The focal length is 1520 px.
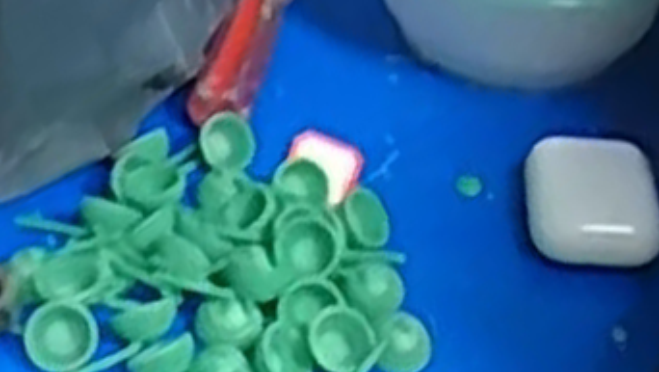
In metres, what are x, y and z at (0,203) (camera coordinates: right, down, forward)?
(-0.104, 0.005, 0.492)

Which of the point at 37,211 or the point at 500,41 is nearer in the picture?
the point at 37,211

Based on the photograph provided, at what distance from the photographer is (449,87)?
1.843 ft

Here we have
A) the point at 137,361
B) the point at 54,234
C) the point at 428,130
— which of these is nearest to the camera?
the point at 137,361

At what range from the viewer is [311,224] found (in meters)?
0.468

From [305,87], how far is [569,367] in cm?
15.3

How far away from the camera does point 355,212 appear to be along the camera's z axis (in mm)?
489

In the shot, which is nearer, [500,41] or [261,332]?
[261,332]

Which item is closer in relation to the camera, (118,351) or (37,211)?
(118,351)

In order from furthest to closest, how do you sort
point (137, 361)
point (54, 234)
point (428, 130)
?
point (428, 130) > point (54, 234) > point (137, 361)

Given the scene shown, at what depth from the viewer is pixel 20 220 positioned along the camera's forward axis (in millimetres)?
489

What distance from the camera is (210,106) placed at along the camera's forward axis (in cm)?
52.0

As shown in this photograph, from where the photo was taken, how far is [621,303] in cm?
47.8

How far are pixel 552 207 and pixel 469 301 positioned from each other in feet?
0.160

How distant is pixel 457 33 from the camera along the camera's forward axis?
0.562m

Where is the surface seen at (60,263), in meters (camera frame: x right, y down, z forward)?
(-0.080, 0.023, 0.465)

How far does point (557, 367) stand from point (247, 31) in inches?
6.70

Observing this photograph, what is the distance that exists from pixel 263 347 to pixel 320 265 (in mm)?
37

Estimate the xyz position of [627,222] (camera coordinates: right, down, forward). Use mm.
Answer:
(96, 12, 489)

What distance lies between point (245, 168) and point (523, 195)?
9.3 cm

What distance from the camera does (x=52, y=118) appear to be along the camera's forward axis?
470 millimetres

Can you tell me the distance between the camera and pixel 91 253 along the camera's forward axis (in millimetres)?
468

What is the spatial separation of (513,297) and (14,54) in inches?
6.64
